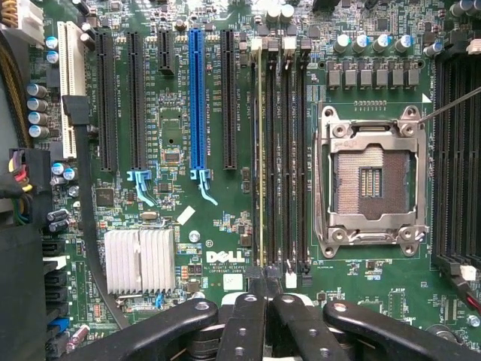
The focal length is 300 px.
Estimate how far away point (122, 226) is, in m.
0.206
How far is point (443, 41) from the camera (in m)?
0.197
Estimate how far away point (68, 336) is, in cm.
20.8
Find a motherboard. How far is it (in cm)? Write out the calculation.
Pixel: (279, 167)
Edge pixels: (51, 175), (438, 175)
Apparent size = 438 - 51 = 387 px
Physical size: about 26.5 cm
Depth = focal length * physical size / apparent size = 300 * 26.5 / 387 = 20.5 cm
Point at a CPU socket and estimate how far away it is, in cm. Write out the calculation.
Pixel: (370, 162)
Edge pixels: (369, 121), (370, 244)
Apparent size = sqrt((370 - 369)^2 + (244 - 121)^2) = 123 px
Physical size: about 8.3 cm
Depth = focal length * physical size / apparent size = 300 * 8.3 / 123 = 20.2 cm
